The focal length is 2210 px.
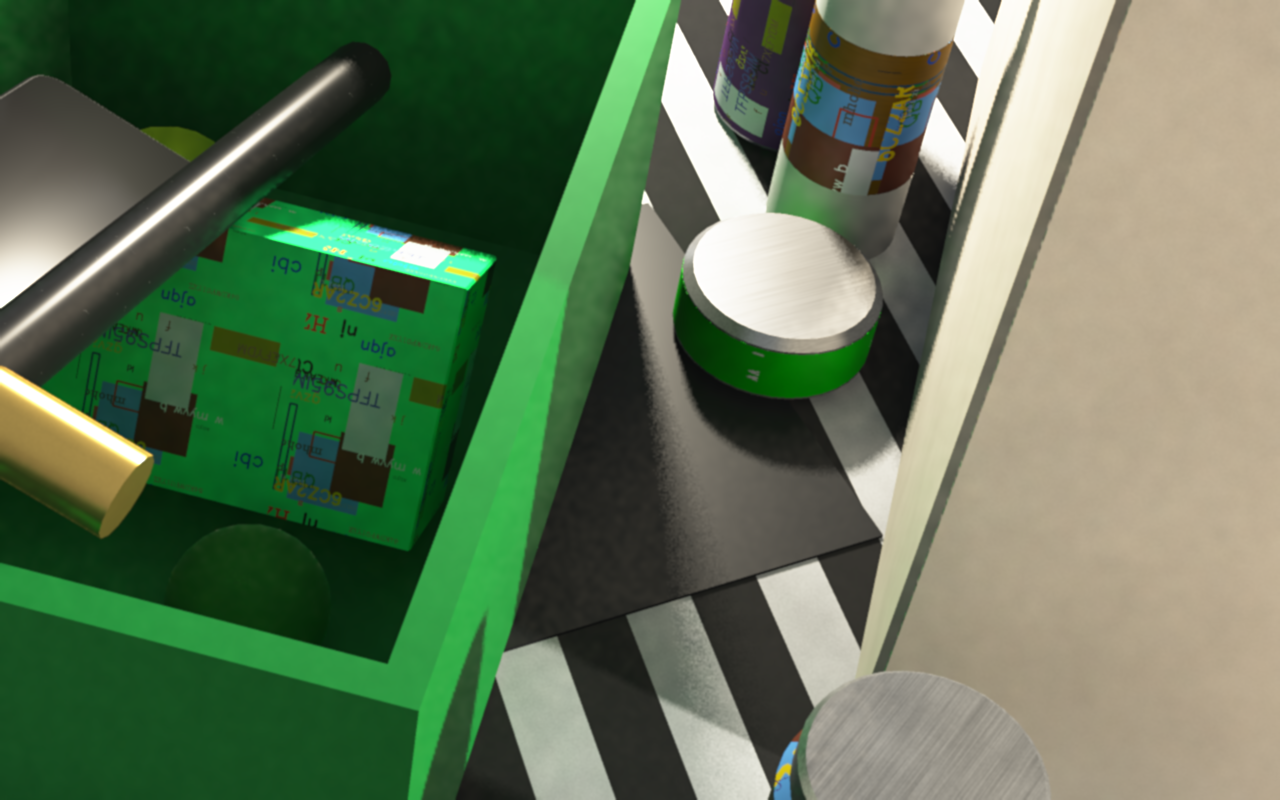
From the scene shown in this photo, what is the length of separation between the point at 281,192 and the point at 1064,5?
0.388m

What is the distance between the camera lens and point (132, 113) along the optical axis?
0.945m

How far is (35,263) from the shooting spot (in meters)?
0.696

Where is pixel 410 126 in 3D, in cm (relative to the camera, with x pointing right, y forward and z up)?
(-9.5, 91.8, 11.4)

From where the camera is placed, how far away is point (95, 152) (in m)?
0.766

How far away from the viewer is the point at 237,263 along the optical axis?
76.7 centimetres

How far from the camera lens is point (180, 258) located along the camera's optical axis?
0.706 meters

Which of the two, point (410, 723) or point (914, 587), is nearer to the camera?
point (410, 723)

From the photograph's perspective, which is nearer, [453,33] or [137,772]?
[137,772]

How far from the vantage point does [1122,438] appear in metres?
0.644

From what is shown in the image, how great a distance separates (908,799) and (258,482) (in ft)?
0.952

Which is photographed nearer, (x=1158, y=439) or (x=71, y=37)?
(x=1158, y=439)

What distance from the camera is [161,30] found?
2.988 ft

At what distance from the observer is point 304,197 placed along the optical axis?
956 millimetres

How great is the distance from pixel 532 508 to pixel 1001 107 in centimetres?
25.6

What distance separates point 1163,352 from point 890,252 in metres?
0.381

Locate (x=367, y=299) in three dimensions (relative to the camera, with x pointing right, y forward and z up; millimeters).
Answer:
(-94, 765, 35)
